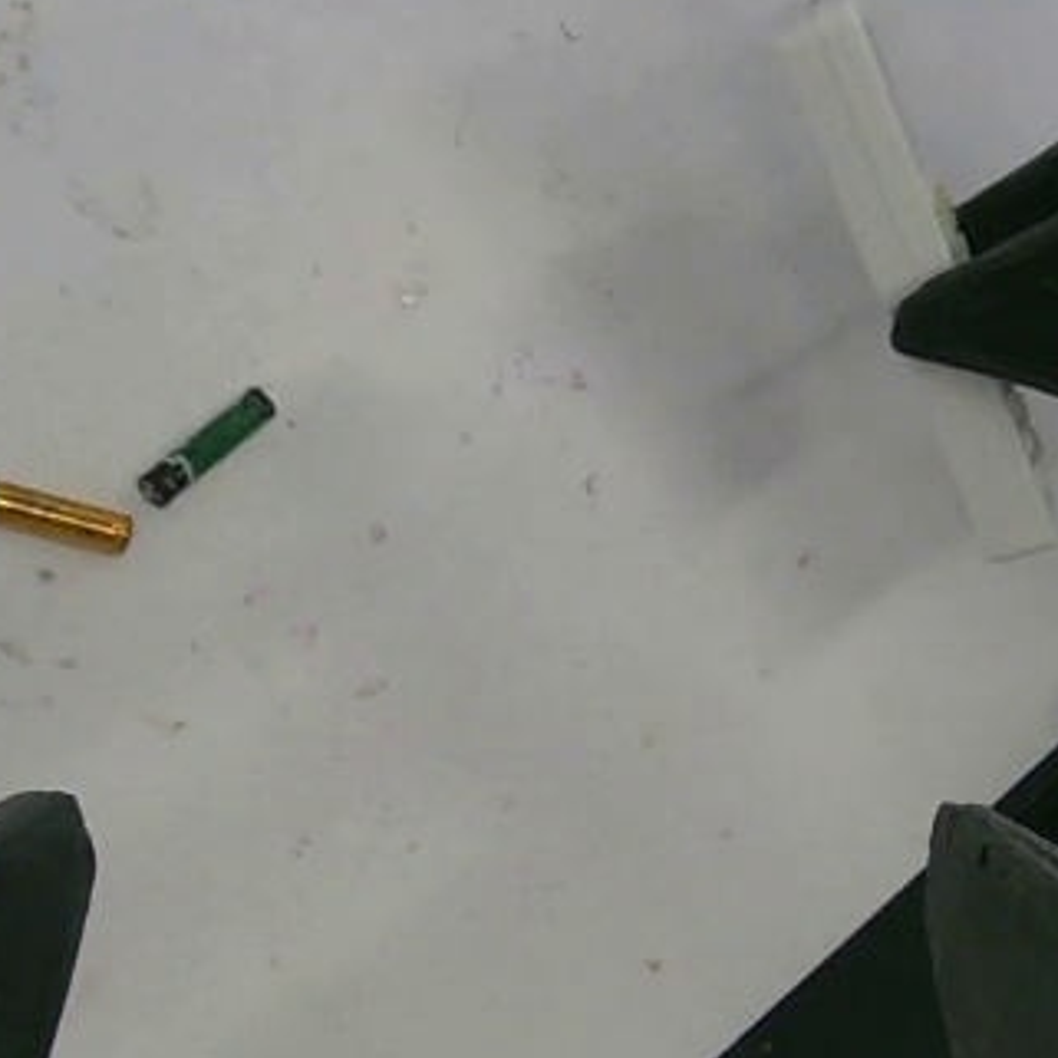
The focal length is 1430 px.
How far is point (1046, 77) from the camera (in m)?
0.614
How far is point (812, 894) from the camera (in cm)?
48.1
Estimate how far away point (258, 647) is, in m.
0.386
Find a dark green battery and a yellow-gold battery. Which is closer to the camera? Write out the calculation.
Dark green battery: at (255, 410), depth ≈ 38.6 cm
Yellow-gold battery: at (1, 502), depth ≈ 34.7 cm
Comparison: 34.7 < 38.6
Answer: yellow-gold battery
